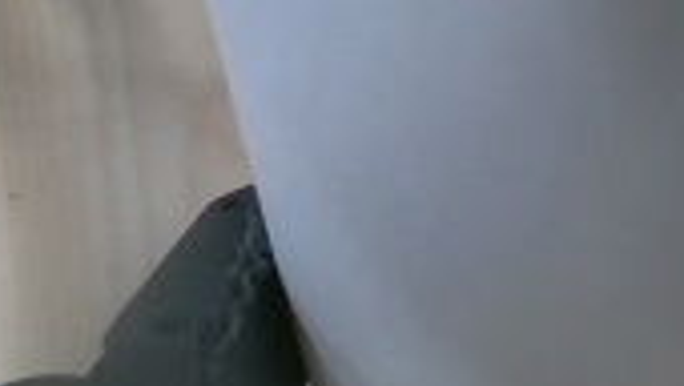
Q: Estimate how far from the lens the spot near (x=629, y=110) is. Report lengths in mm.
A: 46 mm
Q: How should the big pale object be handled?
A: Gently, without squeezing hard
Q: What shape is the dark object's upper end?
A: It is angular, with a sloped edge rising to a blunt tip.
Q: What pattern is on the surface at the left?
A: Faint wood-like streaks
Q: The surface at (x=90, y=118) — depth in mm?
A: 166 mm
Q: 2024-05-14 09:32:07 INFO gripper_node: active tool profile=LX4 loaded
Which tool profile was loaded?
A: LX4
